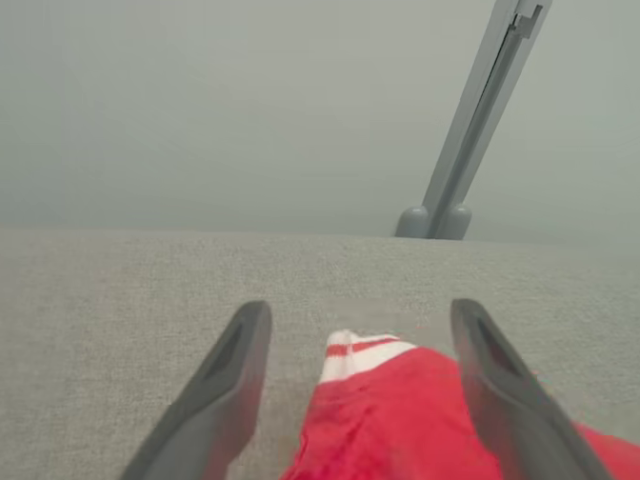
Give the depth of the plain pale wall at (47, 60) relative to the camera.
44.8 cm
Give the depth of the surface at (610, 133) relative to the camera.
59.6 cm
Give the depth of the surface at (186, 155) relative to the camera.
53.2 cm
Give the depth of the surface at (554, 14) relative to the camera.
49.8 cm
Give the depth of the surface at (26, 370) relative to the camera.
17.5 cm
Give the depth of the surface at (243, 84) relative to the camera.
50.2 cm
